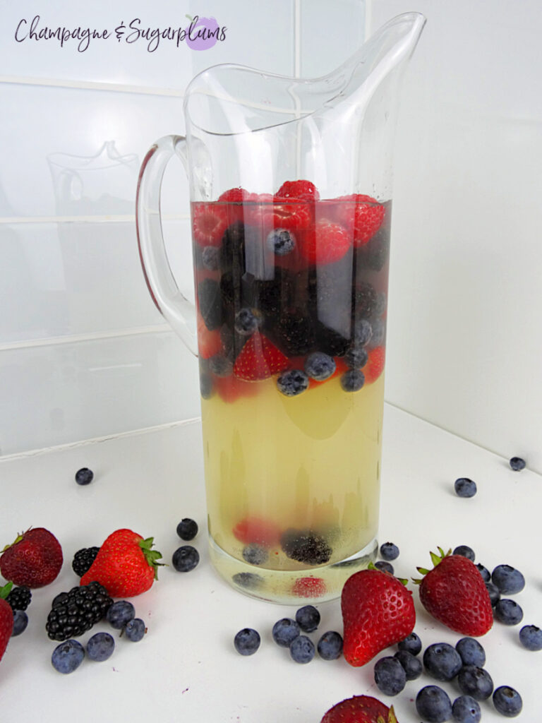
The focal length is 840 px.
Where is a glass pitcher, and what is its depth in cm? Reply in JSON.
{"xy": [288, 308], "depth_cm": 39.0}
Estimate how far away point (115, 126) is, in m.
0.609
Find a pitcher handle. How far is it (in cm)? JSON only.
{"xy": [155, 241], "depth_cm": 46.1}
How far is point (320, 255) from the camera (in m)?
0.386
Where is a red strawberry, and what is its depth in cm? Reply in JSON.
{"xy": [374, 613], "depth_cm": 38.5}
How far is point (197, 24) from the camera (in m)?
0.623
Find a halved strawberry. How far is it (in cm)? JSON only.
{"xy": [259, 359], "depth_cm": 40.0}
